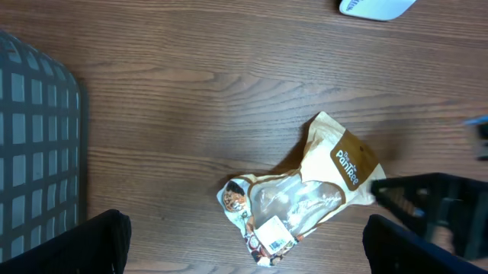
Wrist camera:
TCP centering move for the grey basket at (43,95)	7.7 in to the left, then 0.2 in up
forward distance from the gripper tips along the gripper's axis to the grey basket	6.3 in
